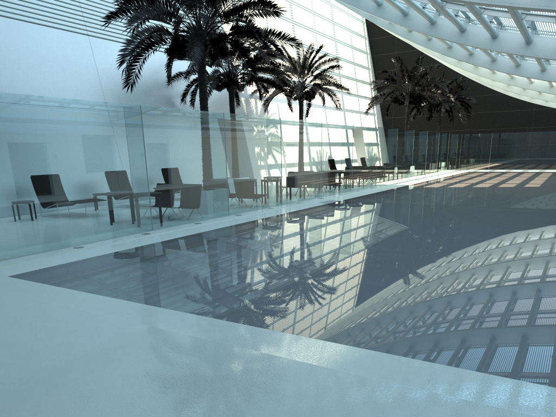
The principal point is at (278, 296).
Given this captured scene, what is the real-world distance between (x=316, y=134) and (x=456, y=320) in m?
13.2

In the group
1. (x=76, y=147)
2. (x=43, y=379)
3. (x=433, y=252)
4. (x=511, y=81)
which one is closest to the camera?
(x=43, y=379)

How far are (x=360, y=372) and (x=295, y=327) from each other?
1174 mm

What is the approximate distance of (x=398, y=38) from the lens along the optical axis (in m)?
38.1

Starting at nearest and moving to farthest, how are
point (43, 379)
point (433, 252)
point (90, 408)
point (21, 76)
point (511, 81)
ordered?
point (90, 408) → point (43, 379) → point (433, 252) → point (21, 76) → point (511, 81)

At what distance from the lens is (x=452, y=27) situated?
14.3 m

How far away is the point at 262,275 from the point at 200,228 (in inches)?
185

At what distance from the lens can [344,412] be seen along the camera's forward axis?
3097mm

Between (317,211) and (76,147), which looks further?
(317,211)

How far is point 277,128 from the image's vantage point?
14466mm

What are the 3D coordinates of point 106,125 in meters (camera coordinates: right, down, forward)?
(-3.37, -3.37, 9.29)

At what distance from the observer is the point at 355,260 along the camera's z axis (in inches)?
299

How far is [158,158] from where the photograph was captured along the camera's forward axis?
10.6 metres

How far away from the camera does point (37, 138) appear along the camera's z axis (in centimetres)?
817

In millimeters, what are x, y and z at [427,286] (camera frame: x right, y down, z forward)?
(1910, -123, 6044)

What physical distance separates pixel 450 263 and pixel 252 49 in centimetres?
1567

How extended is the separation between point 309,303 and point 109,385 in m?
2.61

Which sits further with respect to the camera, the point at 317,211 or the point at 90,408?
the point at 317,211

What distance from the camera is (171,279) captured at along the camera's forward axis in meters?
6.66

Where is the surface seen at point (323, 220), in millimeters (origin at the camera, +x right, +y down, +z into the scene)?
(1159, -1953, 12101)

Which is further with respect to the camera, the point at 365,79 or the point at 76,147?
the point at 365,79

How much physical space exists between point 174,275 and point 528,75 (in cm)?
1840

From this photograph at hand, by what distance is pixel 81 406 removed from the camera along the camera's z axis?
3250mm
